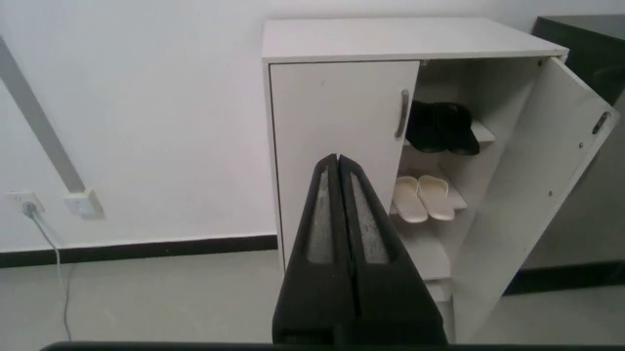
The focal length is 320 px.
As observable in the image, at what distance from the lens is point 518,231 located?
0.67 m

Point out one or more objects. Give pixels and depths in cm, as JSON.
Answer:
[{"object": "open door", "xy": [542, 185], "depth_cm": 59.9}]

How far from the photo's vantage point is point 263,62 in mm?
469

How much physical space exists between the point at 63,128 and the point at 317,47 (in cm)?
68.7

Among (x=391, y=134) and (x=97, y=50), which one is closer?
(x=391, y=134)

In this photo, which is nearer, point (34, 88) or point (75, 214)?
point (34, 88)

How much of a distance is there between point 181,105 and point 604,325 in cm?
136.9

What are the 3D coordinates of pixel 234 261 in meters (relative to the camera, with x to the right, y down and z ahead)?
(-0.256, 0.272, 1.071)

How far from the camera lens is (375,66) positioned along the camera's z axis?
496mm

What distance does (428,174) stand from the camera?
915mm

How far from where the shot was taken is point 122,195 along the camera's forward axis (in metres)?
0.92

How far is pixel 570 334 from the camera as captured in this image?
0.94m

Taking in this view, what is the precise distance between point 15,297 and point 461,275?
1316 mm

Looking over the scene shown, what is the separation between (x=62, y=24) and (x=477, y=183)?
3.205 feet

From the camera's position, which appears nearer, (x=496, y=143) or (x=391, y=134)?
(x=391, y=134)

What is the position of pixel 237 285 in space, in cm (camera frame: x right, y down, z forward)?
(-23.3, 33.0, 101.0)

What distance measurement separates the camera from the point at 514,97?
626mm

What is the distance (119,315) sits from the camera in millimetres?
941
